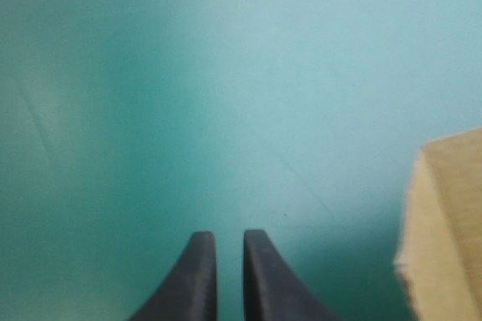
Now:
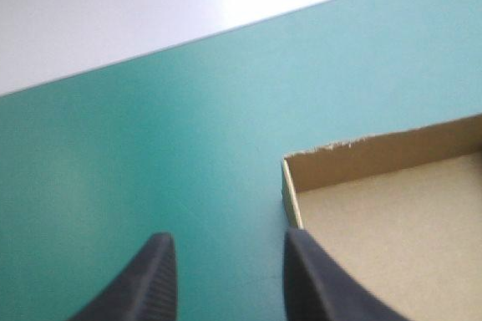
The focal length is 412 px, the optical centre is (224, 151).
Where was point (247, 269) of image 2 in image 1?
[336, 215]
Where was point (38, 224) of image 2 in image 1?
[86, 138]
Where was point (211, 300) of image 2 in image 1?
[295, 244]
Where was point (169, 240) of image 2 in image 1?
on the gripper
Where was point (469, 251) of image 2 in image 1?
out of view
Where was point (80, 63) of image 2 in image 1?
out of view
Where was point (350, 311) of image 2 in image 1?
on the gripper
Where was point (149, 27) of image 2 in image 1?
out of view
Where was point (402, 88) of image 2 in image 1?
out of view
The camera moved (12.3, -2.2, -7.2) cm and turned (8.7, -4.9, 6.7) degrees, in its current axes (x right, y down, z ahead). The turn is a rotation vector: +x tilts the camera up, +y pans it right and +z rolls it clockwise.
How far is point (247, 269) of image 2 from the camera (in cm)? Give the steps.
Same point in image 1: (336, 215)
Lens distortion: small
Corrected for the turn = (336, 215) rotated by (-8.7, 4.9, -6.7) degrees = (390, 267)
Parallax in x = 390 - 247 = 143 px
Pixels from centre = 390 - 224 = 166 px
Depth = (focal length * move right - pixels from centre * move ahead) / parallax = (412 * 12.3 - 166 * (-7.2)) / 143 = (5067.6 - (-1195.2)) / 143 = 6262.8 / 143 = 43.8 cm
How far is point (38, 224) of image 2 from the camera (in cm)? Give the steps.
Same point in image 1: (86, 138)
Lens distortion: small
Corrected for the turn = (86, 138) rotated by (-8.7, 4.9, -6.7) degrees = (126, 214)
Parallax in x = 126 - 38 = 88 px
Pixels from centre = 126 - 224 = -98 px
Depth = (focal length * move right - pixels from centre * move ahead) / parallax = (412 * 12.3 - (-98) * (-7.2)) / 88 = (5067.6 - 705.6) / 88 = 4362 / 88 = 49.6 cm
